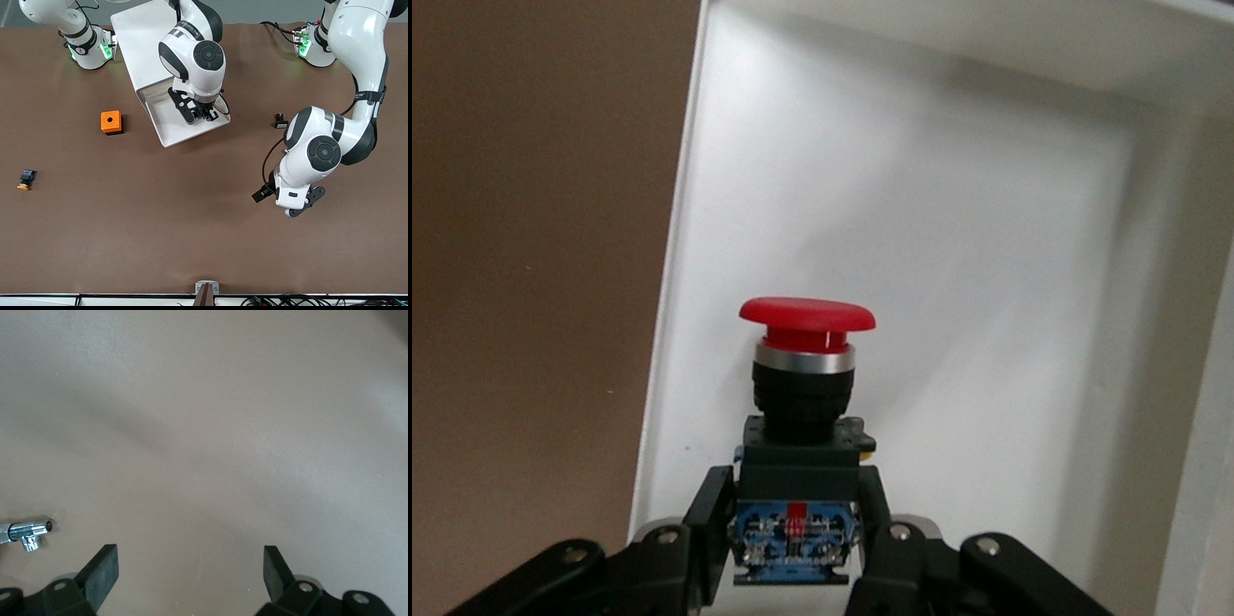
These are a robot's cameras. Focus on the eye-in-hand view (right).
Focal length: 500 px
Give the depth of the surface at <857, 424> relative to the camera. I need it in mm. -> 153 millimeters.
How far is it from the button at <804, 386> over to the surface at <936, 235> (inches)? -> It's about 3.8 inches.
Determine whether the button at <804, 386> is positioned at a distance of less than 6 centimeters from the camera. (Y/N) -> N
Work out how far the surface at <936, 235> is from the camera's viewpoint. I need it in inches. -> Depth: 7.8 inches.
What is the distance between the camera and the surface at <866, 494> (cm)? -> I'd say 13.8 centimeters.
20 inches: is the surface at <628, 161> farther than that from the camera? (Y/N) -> N
